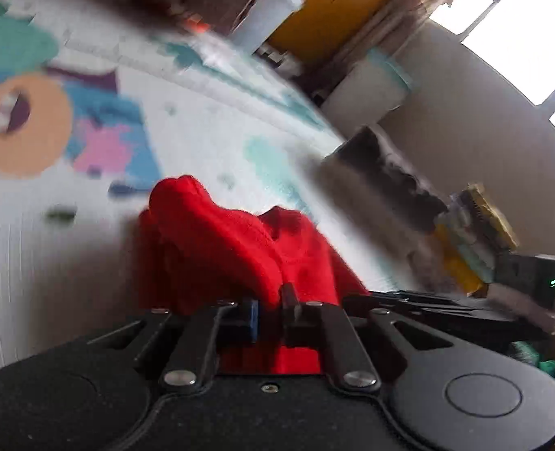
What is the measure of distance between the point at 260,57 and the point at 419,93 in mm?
970

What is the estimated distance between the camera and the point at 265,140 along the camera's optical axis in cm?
54.9

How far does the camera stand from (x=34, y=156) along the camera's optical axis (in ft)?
0.603

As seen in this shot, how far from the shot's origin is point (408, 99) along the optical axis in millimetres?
1584

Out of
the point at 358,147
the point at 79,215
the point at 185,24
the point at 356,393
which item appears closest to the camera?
the point at 356,393

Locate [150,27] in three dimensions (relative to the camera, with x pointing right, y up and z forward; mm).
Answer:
(-313, 490, 582)

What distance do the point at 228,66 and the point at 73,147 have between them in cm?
68.2

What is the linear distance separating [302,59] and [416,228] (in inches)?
58.16

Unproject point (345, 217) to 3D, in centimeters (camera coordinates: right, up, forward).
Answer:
(13.1, 1.5, 57.2)

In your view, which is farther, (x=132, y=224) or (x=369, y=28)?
(x=369, y=28)

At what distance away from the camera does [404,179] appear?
1.914ft

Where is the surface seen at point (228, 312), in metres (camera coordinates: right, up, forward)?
(-0.017, -0.031, 0.103)

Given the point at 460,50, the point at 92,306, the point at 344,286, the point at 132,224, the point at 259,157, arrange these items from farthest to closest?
the point at 460,50, the point at 259,157, the point at 344,286, the point at 132,224, the point at 92,306

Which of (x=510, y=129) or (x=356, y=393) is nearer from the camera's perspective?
(x=356, y=393)

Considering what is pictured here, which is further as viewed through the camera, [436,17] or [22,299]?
[436,17]

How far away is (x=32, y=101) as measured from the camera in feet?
0.686

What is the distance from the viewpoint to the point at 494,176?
1.285m

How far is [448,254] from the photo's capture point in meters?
0.646

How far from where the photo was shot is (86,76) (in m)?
0.294

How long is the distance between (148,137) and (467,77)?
181.0 centimetres

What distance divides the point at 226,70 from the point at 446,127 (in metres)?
1.316

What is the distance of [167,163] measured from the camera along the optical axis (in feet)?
0.998

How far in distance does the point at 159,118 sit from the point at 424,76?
1.743 metres
